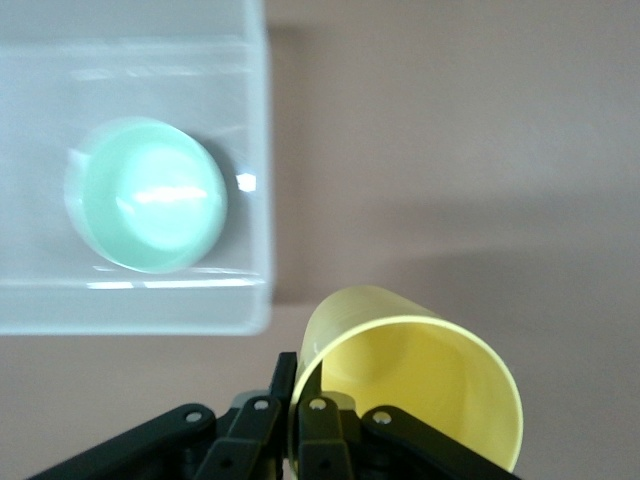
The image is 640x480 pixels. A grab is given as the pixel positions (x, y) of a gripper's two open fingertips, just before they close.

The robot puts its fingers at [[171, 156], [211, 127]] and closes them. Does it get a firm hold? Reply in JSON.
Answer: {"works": true}

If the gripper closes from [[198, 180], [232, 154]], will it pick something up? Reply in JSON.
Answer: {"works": true}

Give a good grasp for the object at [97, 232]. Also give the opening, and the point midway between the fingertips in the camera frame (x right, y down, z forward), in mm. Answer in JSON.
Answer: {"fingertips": [[160, 110], [161, 148]], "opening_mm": 32, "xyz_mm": [-141, -100, 336]}

